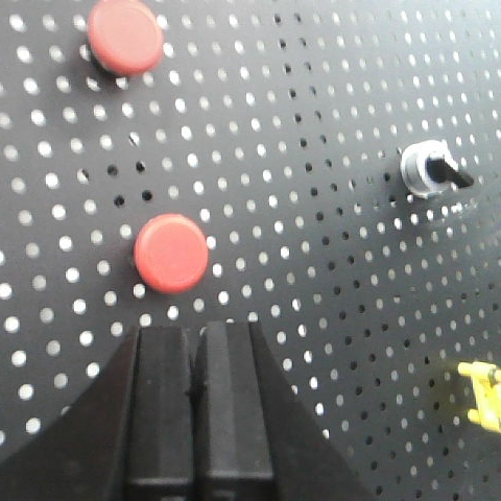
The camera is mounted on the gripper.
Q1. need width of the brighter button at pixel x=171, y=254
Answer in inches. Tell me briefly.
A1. 1.5 inches

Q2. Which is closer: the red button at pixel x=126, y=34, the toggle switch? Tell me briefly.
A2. The red button, I think.

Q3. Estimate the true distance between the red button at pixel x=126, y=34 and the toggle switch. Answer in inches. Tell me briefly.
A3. Close to 8.3 inches.

